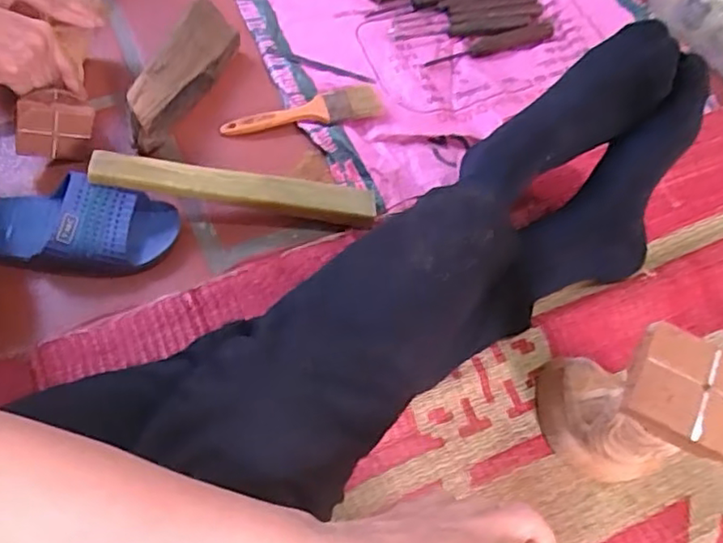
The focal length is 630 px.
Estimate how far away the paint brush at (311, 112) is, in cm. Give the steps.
Opposite edges: (219, 128), (383, 104)
Actual size across the view ≈ 18.5 cm
Apparent size = √((383 - 219)² + (128 - 104)²) = 166 px
Distance = focal length × actual size / apparent size = 630 × 18.5 / 166 = 70.2 cm
